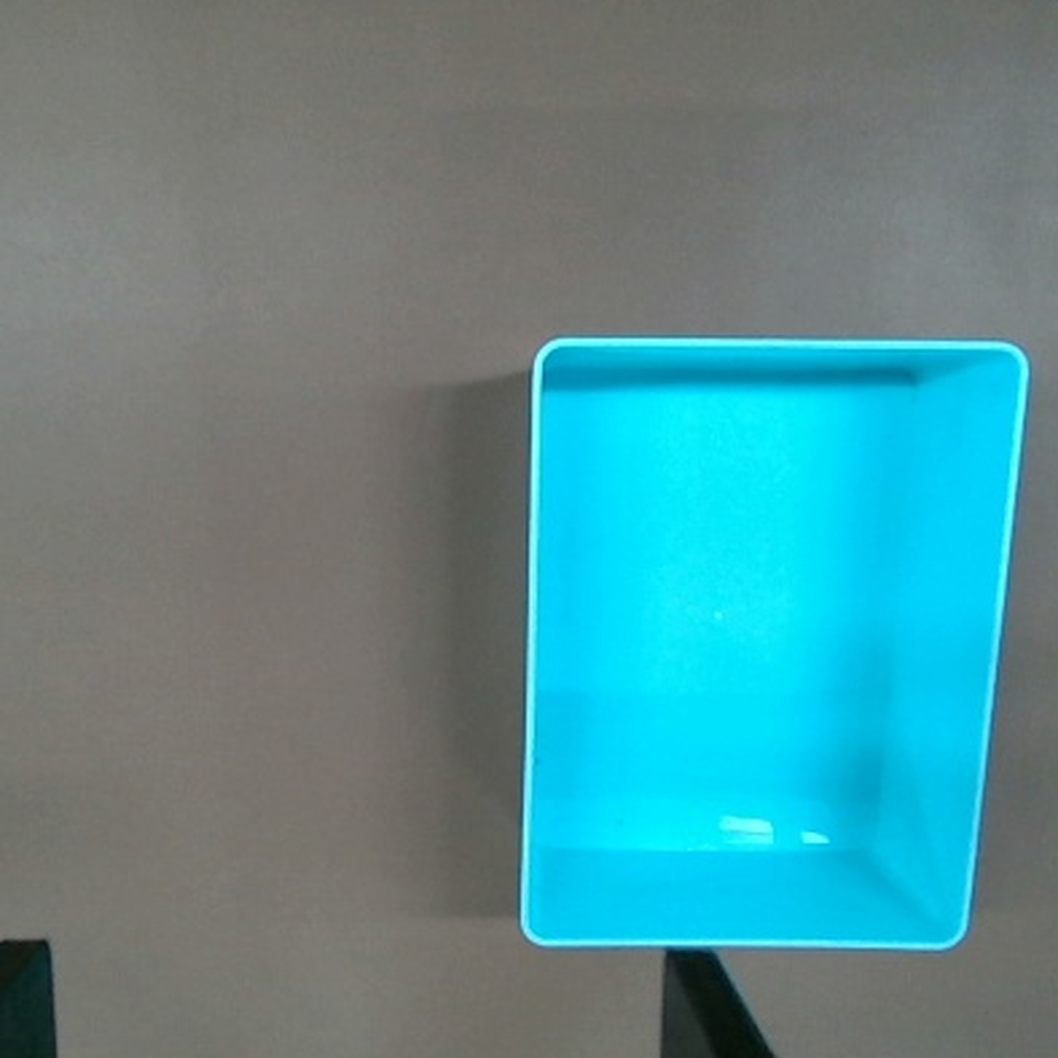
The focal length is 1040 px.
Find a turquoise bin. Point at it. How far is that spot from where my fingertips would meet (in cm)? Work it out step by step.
Where the fingertips would meet: pixel (368, 968), depth: about 16.4 cm
Turquoise bin: pixel (772, 519), depth: about 59.6 cm
Ahead = object depth - fingertip depth = 59.6 - 16.4 = 43.2 cm
Right of the fingertips: about 20.3 cm
Down from the fingertips: about -10.0 cm
Distance = sqrt(ahead^2 + right^2 + down^2) = sqrt(43.2^2 + 20.3^2 + (-10.0)^2) = 48.8 cm
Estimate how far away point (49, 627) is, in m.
0.614
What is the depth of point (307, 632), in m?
0.612
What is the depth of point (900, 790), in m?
0.605
